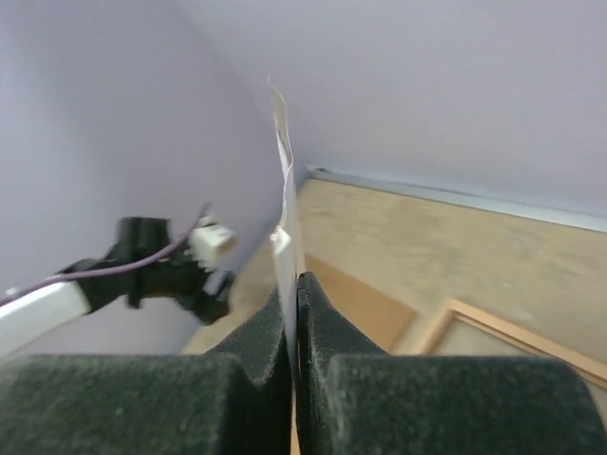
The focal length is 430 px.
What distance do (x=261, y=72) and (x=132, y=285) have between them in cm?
45.4

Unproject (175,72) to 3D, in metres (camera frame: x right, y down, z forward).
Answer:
(-0.241, -0.293, 0.807)

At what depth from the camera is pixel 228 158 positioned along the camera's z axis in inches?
35.98

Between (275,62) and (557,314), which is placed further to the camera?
(275,62)

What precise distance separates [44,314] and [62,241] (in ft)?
0.91

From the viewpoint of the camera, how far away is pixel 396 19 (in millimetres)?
507

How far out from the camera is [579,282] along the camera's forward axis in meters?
0.51

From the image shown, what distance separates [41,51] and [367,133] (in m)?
0.54

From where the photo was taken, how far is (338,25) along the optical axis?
1.888ft

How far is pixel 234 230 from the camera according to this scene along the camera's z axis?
3.141 ft

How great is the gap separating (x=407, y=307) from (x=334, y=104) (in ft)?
1.18

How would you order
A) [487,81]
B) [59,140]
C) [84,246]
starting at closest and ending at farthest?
[487,81] < [59,140] < [84,246]

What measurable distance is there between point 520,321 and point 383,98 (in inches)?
14.37

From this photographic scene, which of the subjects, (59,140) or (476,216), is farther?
(59,140)

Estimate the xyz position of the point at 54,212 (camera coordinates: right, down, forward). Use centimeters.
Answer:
(-42.8, -2.5, 72.8)

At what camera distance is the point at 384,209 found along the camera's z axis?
0.77 metres

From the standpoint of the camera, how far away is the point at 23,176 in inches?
27.13

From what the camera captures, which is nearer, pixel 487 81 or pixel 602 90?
pixel 602 90

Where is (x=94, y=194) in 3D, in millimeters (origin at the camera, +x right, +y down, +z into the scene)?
(-374, -60, 763)

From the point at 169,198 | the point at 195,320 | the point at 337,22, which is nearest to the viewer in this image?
the point at 337,22

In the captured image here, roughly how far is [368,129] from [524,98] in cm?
28.6

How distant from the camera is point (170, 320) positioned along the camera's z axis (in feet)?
2.97

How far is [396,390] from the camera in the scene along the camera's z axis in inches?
1.27
